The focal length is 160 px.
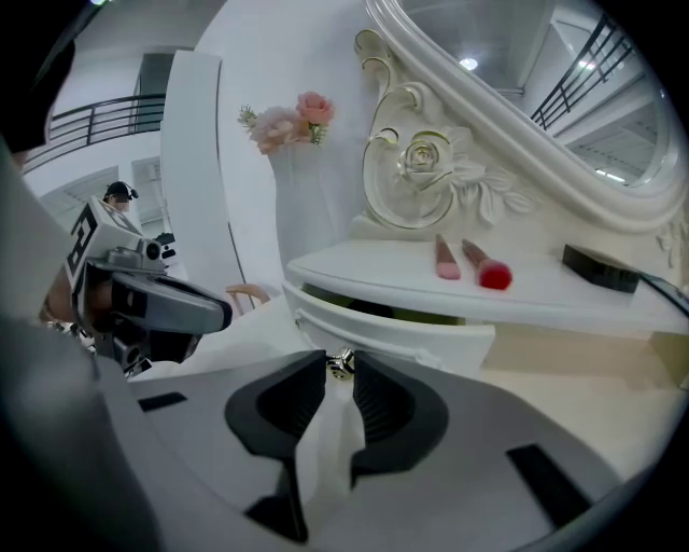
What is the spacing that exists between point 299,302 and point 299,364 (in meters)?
0.07

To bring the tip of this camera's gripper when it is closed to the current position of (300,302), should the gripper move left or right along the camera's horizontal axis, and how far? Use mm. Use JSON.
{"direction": "left", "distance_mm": 32}

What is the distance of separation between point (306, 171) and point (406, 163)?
4.99 inches

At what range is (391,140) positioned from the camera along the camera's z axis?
16.6 cm

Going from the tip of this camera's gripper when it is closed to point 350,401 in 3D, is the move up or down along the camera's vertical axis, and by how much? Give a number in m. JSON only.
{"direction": "down", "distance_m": 0.056}

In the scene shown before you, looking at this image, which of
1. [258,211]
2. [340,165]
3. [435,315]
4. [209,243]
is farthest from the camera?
[209,243]

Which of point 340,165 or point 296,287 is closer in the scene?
point 296,287

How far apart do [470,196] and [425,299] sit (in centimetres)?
14.9

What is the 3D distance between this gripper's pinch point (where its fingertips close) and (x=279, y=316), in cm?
16.8

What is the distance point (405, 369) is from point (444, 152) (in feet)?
0.66

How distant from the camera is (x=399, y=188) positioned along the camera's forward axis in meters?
0.18

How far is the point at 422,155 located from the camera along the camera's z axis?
14.1 cm

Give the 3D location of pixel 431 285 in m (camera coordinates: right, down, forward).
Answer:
(0.055, 0.008, 0.095)

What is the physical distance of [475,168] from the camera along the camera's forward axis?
5.11 inches

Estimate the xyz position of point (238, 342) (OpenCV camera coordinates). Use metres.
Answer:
(-0.148, 0.098, 0.194)

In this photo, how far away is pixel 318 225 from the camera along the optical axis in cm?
21.6

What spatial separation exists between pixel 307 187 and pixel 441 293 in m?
0.20

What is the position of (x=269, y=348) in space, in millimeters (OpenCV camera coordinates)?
(-94, 96, 184)

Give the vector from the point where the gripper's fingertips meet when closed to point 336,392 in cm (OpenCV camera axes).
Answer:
(0.0, 5.8, 2.3)

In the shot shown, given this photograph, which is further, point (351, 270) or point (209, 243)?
point (209, 243)

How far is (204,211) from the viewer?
21.69 inches

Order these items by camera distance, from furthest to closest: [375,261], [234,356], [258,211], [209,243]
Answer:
[209,243] → [258,211] → [234,356] → [375,261]

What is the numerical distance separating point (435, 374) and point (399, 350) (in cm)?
4.0

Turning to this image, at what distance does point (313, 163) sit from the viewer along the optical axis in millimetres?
198

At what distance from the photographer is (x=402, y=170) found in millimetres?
166

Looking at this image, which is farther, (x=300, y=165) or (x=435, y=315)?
(x=300, y=165)

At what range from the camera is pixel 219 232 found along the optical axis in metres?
0.62
